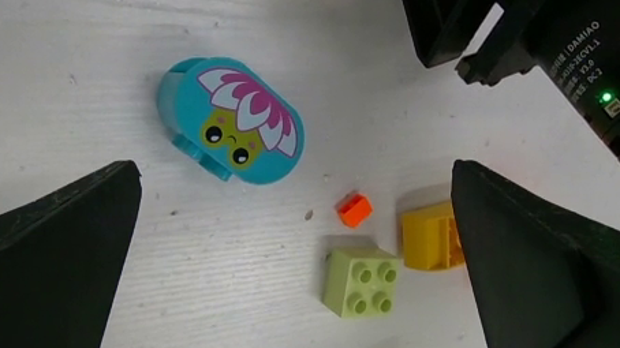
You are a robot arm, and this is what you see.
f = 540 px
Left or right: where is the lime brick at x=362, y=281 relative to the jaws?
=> right
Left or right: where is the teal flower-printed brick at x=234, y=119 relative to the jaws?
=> left
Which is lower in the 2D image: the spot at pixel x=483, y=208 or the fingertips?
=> the spot at pixel x=483, y=208
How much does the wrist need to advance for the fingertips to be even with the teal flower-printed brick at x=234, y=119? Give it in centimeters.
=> about 5.6 centimeters
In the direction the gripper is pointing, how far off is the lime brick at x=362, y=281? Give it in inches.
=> about 0.9 inches
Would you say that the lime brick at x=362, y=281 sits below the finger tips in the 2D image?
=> yes
